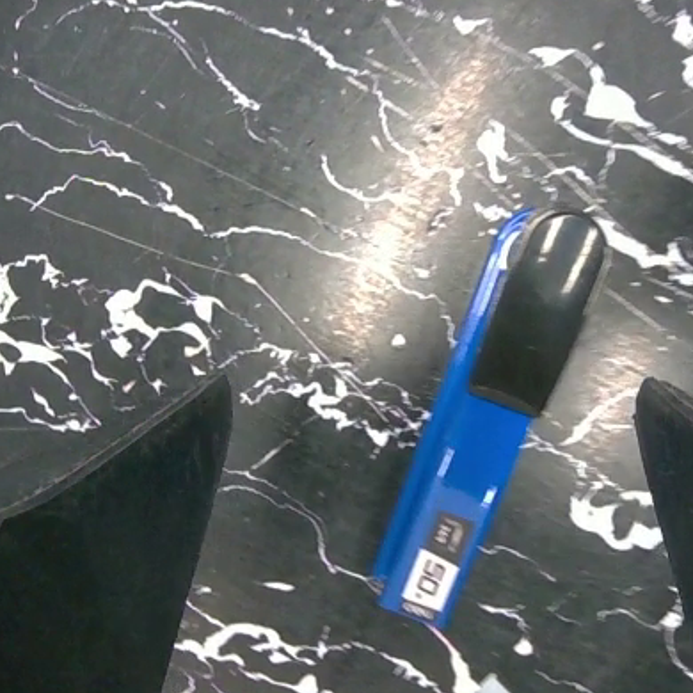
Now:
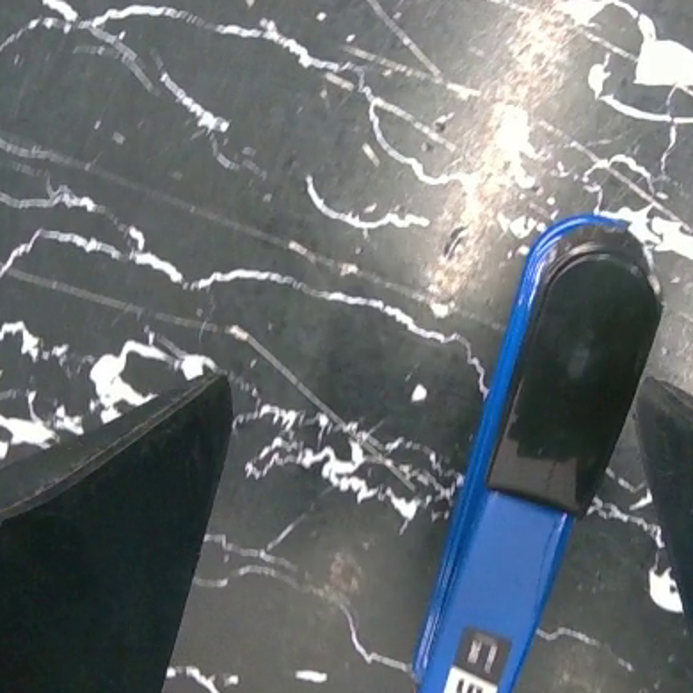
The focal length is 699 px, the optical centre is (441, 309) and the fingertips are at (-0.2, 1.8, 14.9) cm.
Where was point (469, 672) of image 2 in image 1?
[436, 554]
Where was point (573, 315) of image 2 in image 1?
[548, 257]
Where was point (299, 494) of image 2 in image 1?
[286, 421]
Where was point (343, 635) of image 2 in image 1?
[312, 549]
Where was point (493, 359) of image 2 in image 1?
[461, 315]
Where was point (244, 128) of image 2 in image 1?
[273, 111]
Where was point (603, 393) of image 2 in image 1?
[564, 319]
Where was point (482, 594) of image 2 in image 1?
[454, 482]
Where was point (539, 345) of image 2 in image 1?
[520, 278]
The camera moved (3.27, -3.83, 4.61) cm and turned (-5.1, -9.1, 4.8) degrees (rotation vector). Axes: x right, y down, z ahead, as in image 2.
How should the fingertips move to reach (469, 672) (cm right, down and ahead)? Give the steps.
In image 1: (436, 554)
Lens distortion: small
Without the rotation = (436, 554) rotated by (5.1, 9.1, -4.8) degrees = (564, 484)
Shift in y = 484 - 672 = -188 px
Pixels from centre = 484 - 309 = 175 px
Depth = (focal length * move down - pixels from centre * move ahead) / shift = (699 * (-3.83) - 175 * 4.61) / (-188) = (-2677.17 - 806.75) / (-188) = -3483.92 / (-188) = 18.5 cm
Right of the camera ~ 0.8 cm
Down from the camera ~ 9.7 cm
Offset = (right, down, depth) - fingertips = (0.8, 9.7, 18.5) - (-0.2, 1.8, 14.9) = (1.0, 7.9, 3.6) cm
Between the fingers? no
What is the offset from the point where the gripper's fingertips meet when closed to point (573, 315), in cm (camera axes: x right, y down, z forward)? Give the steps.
In image 1: (548, 257)
Lens distortion: small
Without the rotation = (548, 257) rotated by (5.1, 9.1, -4.8) degrees = (660, 177)
Shift in y = 177 - 315 = -138 px
Pixels from centre = 177 - 309 = -132 px
Depth = (focal length * move down - pixels from centre * move ahead) / shift = (699 * (-3.83) - (-132) * 4.61) / (-138) = (-2677.17 - (-608.52)) / (-138) = -2068.65 / (-138) = 15.0 cm
Right of the camera = (x - centre x) * depth / focal length = (573 - 441) * 15.0 / 699 = 2.8 cm
Down from the camera = (y - centre y) * depth / focal length = (315 - 309) * 15.0 / 699 = 0.1 cm
Offset = (right, down, depth) - fingertips = (2.8, 0.1, 15.0) - (-0.2, 1.8, 14.9) = (3.0, -1.7, 0.1) cm
Between the fingers? maybe
